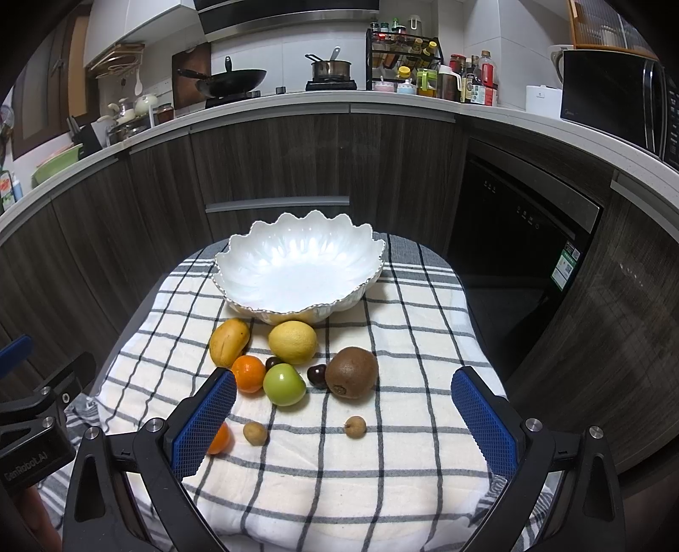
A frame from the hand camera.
From point (370, 79), how far is point (388, 411), in centimeters? Digits only.
Answer: 119
How far is point (560, 236) from where the picture was taken, in centimeters? Digits only.
Answer: 35
Give me the range from the camera to point (503, 164). In centimeters, please. Digits only.
Answer: 51
What's the distance to point (388, 411) from the camera position, in centimeters? Digits only.
Answer: 27
What's the depth to point (370, 79), in centimeters? Digits only.
Answer: 84
What's the z-distance of point (186, 109) from the camera, in centimeters? Digits only.
Answer: 101
Out of point (458, 489) and point (285, 78), which is closer in?
Answer: point (458, 489)
